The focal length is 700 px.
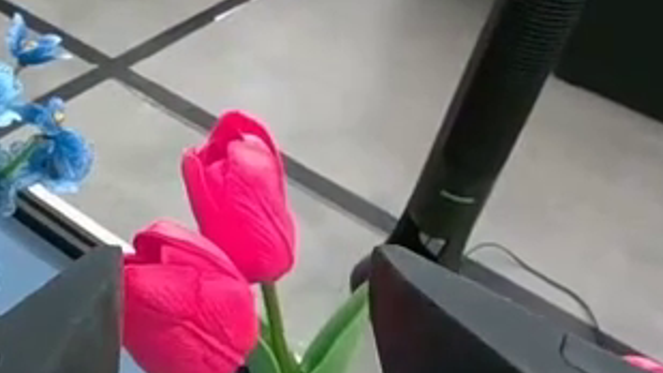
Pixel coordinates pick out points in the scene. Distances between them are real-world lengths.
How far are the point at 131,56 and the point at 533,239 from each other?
134.8 cm

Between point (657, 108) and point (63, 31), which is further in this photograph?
point (657, 108)

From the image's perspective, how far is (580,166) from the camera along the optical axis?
2.338m

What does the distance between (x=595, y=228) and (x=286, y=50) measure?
111.5 cm

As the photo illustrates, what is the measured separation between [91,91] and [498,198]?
126.0cm

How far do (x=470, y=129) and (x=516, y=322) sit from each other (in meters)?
1.318

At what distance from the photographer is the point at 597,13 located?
2.517 meters

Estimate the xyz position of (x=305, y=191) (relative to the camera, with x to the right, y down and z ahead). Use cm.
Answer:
(-7.9, 1.4, 194.6)

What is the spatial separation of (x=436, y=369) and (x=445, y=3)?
299.0cm

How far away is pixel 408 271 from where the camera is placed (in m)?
0.100

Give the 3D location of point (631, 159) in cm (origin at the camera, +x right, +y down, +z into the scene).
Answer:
(92.7, -8.8, 241.0)

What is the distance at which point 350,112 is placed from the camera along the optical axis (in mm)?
2258

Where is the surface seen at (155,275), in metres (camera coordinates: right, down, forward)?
(-0.039, 0.020, 0.149)

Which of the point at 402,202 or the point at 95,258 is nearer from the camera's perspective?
the point at 95,258

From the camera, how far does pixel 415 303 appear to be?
0.095m

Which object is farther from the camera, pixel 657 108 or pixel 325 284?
pixel 657 108

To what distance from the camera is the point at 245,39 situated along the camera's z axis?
2.458 metres

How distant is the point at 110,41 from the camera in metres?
2.281

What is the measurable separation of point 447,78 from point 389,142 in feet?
1.534

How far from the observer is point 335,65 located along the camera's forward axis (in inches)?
96.13

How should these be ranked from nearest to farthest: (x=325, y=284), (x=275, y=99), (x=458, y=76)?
(x=325, y=284) < (x=275, y=99) < (x=458, y=76)

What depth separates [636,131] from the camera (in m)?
2.543

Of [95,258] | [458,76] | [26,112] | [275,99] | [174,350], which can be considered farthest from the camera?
[458,76]
